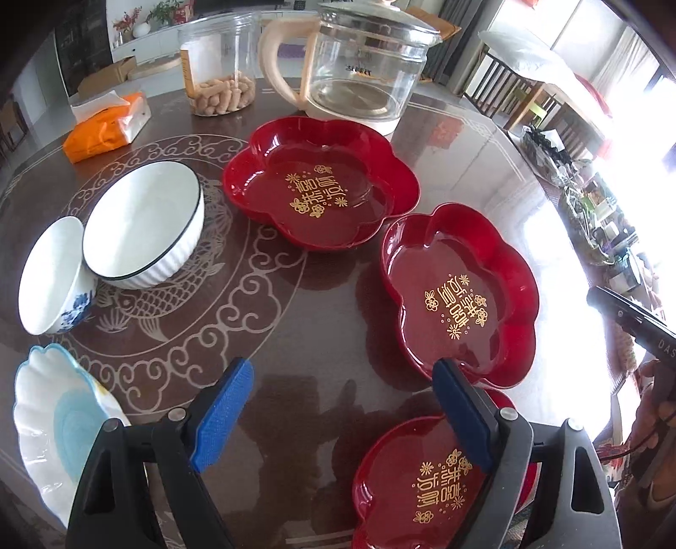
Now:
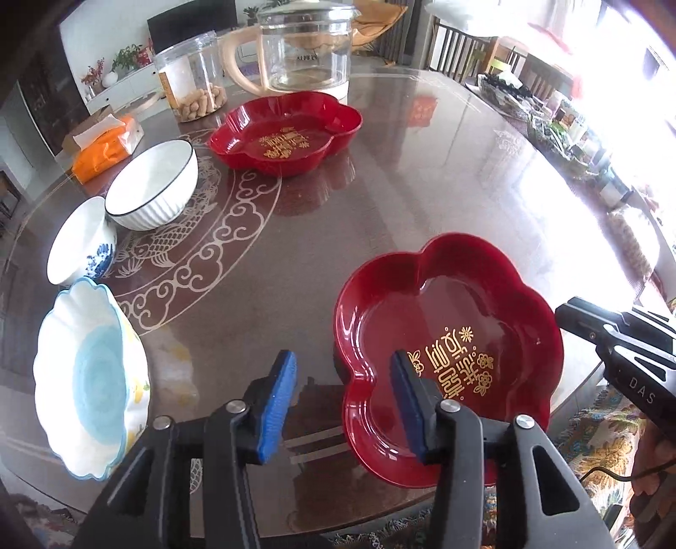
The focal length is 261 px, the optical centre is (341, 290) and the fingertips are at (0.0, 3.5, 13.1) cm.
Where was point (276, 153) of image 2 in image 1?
[306, 206]
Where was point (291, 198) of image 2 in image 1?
[318, 286]
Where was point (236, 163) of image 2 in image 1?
[255, 217]
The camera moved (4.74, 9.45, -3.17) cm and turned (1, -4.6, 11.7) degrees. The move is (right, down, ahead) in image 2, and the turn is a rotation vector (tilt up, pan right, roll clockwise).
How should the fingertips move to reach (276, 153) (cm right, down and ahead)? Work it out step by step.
Same point in image 1: (306, 206)
Lens distortion: too large to triangulate
Estimated depth ≈ 27.1 cm
Right of the camera ≈ -7.8 cm
Down from the camera ≈ -16.3 cm
Offset = (right, down, depth) − fingertips = (-7.8, -16.3, 27.1) − (0.0, 3.5, 13.1) = (-7.8, -19.8, 14.0) cm
Would the fingertips close on that exact spot? no
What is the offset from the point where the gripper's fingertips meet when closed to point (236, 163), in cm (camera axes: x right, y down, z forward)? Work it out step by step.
Same point in image 1: (255, 217)
Lens distortion: too large to triangulate
Estimated depth ≈ 24.2 cm
Right of the camera ≈ -11.4 cm
Down from the camera ≈ -13.8 cm
Offset = (right, down, depth) − fingertips = (-11.4, -13.8, 24.2) − (0.0, 3.5, 13.1) = (-11.4, -17.3, 11.1) cm
Would the fingertips close on that exact spot? no
